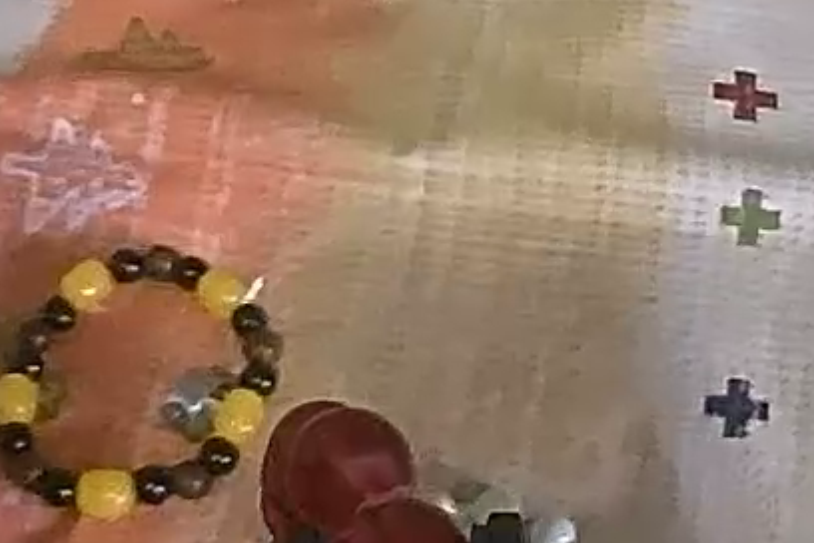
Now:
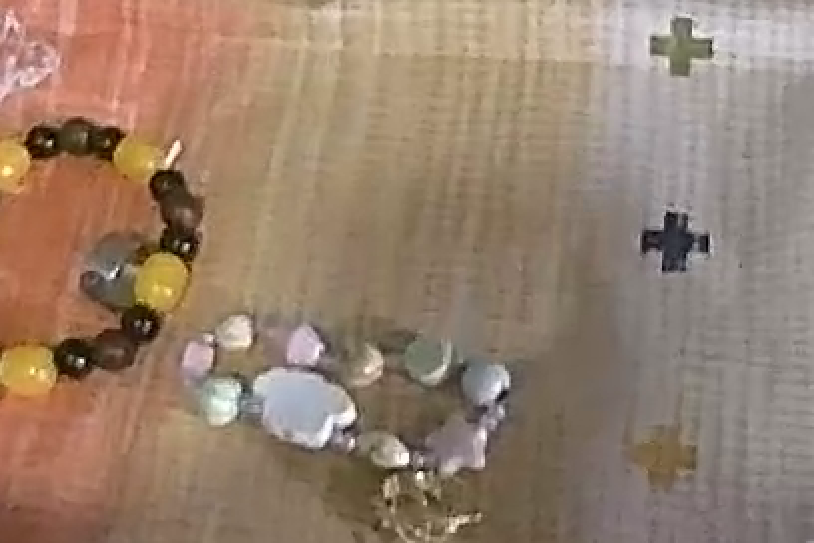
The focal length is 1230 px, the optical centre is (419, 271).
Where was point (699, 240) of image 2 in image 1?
[759, 408]
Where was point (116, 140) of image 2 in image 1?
[199, 271]
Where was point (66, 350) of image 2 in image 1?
[145, 476]
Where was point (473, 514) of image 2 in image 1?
out of view
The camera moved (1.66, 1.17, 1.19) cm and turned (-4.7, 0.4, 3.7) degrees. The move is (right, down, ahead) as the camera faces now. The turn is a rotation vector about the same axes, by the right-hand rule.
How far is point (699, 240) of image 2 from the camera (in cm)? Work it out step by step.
In image 1: (759, 408)
Lens distortion: too large to triangulate
Depth ≈ 28.2 cm
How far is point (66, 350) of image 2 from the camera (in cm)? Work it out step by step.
In image 1: (145, 476)
Lens distortion: too large to triangulate
Depth ≈ 27.8 cm
